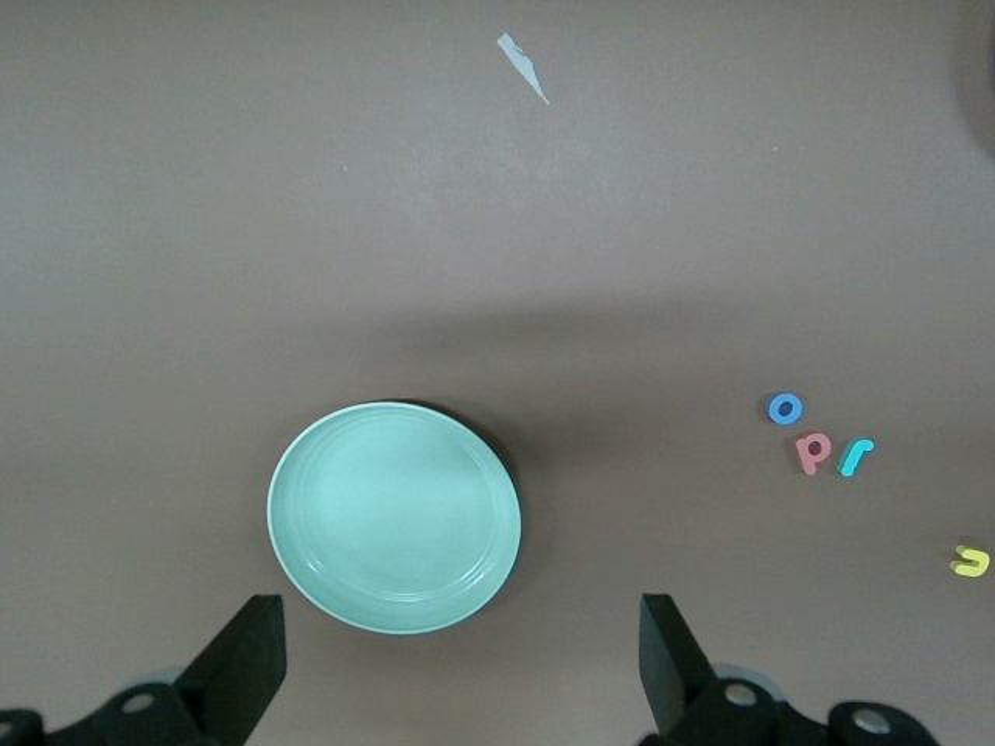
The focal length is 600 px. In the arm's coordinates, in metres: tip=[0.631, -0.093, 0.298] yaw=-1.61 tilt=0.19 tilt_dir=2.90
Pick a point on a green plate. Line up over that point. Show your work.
Green plate: at (392, 518)
Where the gripper would land: (503, 355)
Offset right in the image ≈ -0.092 m
Offset up in the image ≈ -0.132 m
Image right, in the arm's axes = (cos(yaw), sin(yaw)) = (cos(-1.61), sin(-1.61)) = (-0.039, -0.999)
Image up, in the arm's axes = (-sin(yaw), cos(yaw)) = (0.999, -0.039)
Move = offset right × image right + offset up × image up = -0.092 × (-0.039, -0.999) + (-0.132) × (0.999, -0.039) = (-0.128, 0.097) m
New position = tip + move = (0.631, -0.093) + (-0.128, 0.097) = (0.503, 0.004) m
Distance to move = √((-0.128)² + 0.097²) = 0.161 m
Lined up to begin with (within 0.02 m)? 0.161 ≥ 0.02, so no
